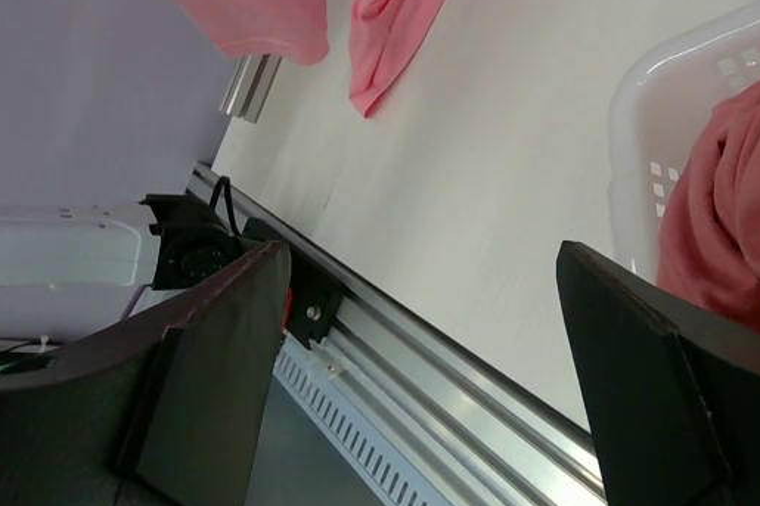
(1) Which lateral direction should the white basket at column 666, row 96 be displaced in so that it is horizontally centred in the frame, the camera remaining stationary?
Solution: Left
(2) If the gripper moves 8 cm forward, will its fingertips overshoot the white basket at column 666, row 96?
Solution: No
